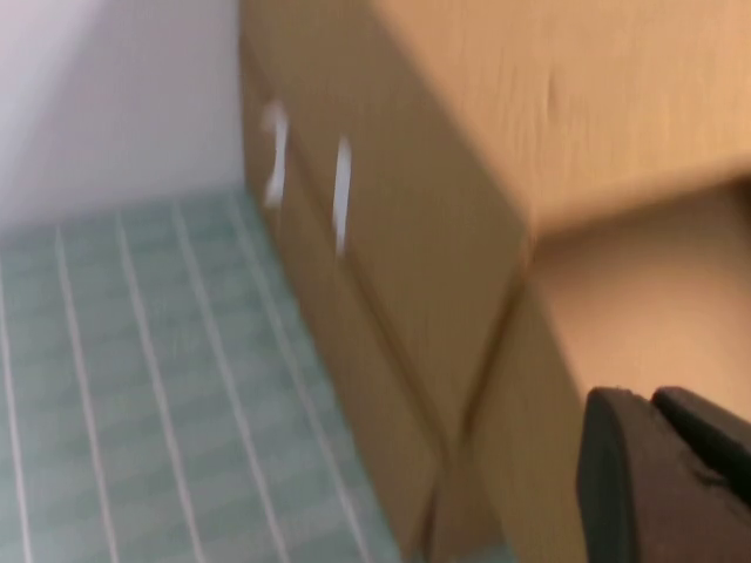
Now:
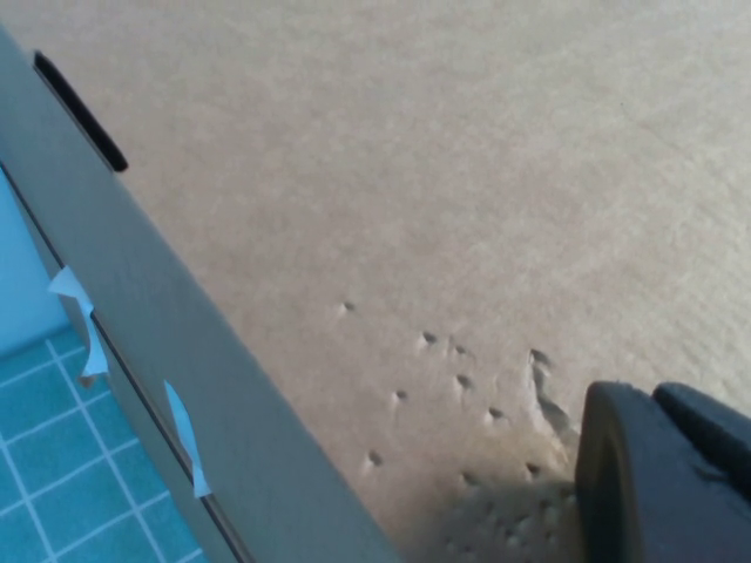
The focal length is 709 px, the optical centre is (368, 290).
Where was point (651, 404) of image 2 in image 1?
on the gripper
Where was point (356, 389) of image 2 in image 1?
[472, 112]
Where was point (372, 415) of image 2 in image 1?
[478, 121]
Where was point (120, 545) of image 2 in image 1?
[267, 352]
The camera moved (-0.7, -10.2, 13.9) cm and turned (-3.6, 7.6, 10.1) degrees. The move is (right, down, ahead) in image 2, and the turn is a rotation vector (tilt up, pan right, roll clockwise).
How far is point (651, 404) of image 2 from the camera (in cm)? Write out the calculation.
Match in image 1: it moves with the camera, so can't triangulate
Depth ≈ 10.7 cm
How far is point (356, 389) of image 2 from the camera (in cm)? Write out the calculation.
Match in image 1: (472, 112)
Lens distortion: small
Corrected for the turn = (472, 112) rotated by (3.6, -7.6, -10.1) degrees = (342, 58)
Parallax in y = 58 - 389 = -331 px
Pixels from centre = 58 - 290 = -232 px
Depth = (focal length * move down - pixels from centre * move ahead) / parallax = (709 * (-10.2) - (-232) * 13.9) / (-331) = (-7231.8 - (-3224.8)) / (-331) = -4007 / (-331) = 12.1 cm
